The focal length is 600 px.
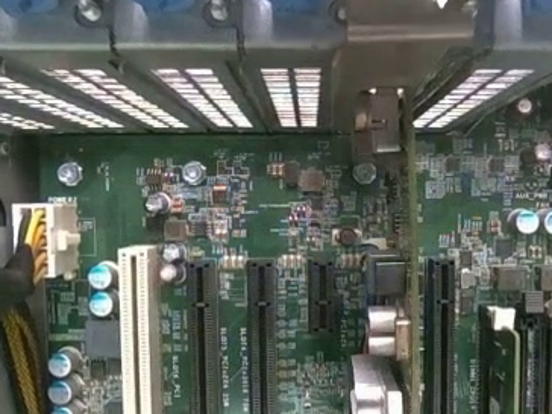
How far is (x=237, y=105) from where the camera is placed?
0.517ft

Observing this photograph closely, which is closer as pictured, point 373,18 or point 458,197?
point 373,18

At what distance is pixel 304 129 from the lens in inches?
8.03

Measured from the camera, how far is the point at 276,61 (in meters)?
0.11

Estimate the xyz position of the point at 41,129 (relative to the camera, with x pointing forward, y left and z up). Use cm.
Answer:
(20.2, 7.4, 2.4)

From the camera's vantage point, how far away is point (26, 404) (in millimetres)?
205

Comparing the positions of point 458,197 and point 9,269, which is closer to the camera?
point 9,269

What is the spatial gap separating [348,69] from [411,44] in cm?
1.6

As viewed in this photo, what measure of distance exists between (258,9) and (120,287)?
12.5 centimetres

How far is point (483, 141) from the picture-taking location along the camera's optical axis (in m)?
0.21

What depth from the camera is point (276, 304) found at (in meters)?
0.21

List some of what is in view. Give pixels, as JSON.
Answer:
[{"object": "gpu", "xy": [385, 328]}]

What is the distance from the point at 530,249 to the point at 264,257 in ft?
0.31

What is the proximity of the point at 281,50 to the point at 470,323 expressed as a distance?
0.14 m

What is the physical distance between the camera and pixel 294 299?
21.0cm

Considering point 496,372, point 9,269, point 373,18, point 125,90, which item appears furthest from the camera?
point 496,372

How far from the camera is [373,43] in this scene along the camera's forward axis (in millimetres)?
100

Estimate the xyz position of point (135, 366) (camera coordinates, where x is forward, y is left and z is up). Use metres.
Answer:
(0.202, 0.046, -0.053)
